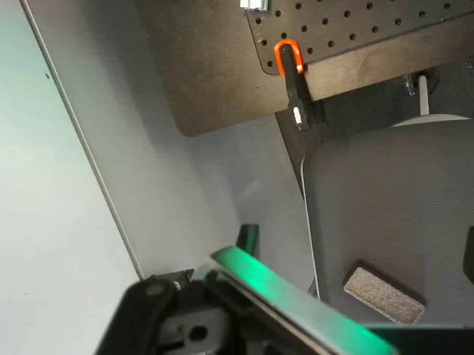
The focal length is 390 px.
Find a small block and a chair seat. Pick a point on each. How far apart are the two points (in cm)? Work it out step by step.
Small block: pixel (386, 295), depth: about 61.2 cm
Chair seat: pixel (457, 194), depth: about 56.9 cm
Offset across the image: about 18.8 cm
Depth offset = 61.2 - 56.9 = 4.3 cm
Straight-line distance = sqrt(offset across the image^2 + depth offset^2) = sqrt(18.8^2 + 4.3^2) = 19.3 cm
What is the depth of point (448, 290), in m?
0.615
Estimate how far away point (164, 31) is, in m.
0.614
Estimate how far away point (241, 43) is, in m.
0.587
